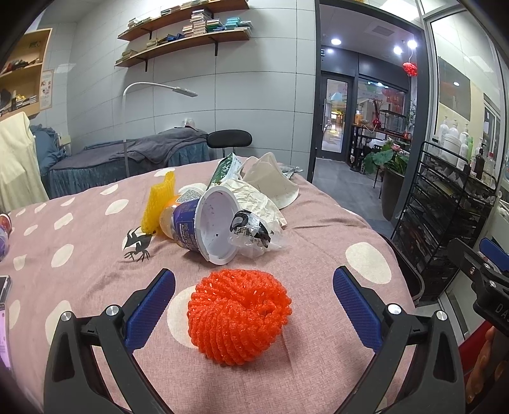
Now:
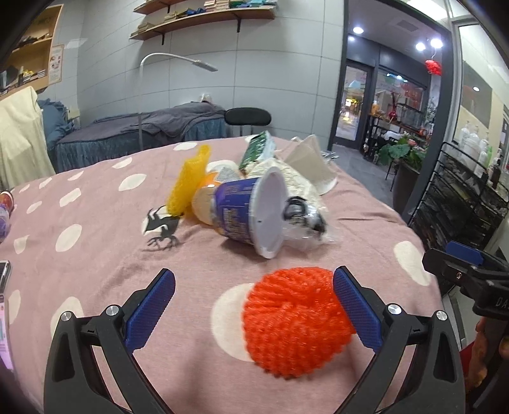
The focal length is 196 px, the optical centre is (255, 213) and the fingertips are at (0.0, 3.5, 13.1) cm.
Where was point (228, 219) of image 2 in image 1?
[182, 233]
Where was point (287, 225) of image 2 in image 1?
[232, 235]
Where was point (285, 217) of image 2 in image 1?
[231, 229]
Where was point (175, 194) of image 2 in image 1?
[146, 215]
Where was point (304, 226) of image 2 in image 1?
[247, 235]
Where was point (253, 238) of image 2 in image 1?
[200, 247]
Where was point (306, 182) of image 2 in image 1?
[264, 197]
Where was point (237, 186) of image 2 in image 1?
[189, 204]
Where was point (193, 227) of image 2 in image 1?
[162, 242]
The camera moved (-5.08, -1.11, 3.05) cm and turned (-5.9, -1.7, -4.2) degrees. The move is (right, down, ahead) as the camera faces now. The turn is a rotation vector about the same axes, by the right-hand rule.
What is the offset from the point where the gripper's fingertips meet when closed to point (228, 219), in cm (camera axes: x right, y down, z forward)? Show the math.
Match in image 1: (182, 233)
Lens distortion: too large to triangulate
Estimated depth ~ 18.2 cm
Right of the camera = (x - centre x) * depth / focal length = (228 - 255) * 18.2 / 196 = -2.5 cm
Down from the camera = (y - centre y) * depth / focal length = (219 - 213) * 18.2 / 196 = 0.6 cm
Offset = (right, down, depth) - fingertips = (-2.5, 0.6, 18.2) - (0.0, 3.5, 13.1) = (-2.5, -2.9, 5.1) cm
Is that point where the fingertips would close? no
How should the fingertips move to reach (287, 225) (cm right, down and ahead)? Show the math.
Match in image 1: (232, 235)
Lens distortion: small
Without the rotation = (232, 235) rotated by (5.9, 1.7, 4.2) degrees = (237, 213)
Shift in x = 237 - 287 = -50 px
Pixels from centre = 237 - 255 = -18 px
Depth = (focal length * move right - pixels from centre * move ahead) / shift = (196 * (-5.08) - (-18) * 3.05) / (-50) = (-995.68 - (-54.9)) / (-50) = -940.78 / (-50) = 18.8 cm
Right of the camera = (x - centre x) * depth / focal length = (287 - 255) * 18.8 / 196 = 3.1 cm
Down from the camera = (y - centre y) * depth / focal length = (225 - 213) * 18.8 / 196 = 1.2 cm
Offset = (right, down, depth) - fingertips = (3.1, 1.2, 18.8) - (0.0, 3.5, 13.1) = (3.1, -2.3, 5.7) cm
Is that point where the fingertips would close? no
